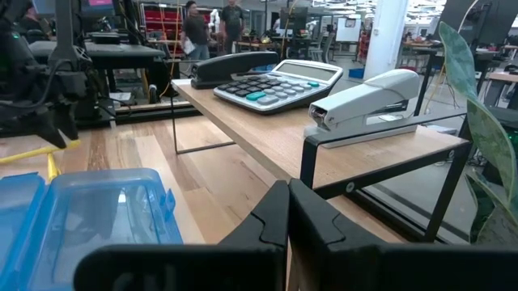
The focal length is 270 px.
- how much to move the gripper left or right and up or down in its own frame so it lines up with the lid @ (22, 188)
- The gripper should go 343 millimeters to the left and 126 millimeters down.
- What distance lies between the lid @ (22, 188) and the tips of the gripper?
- 427 millimeters away.
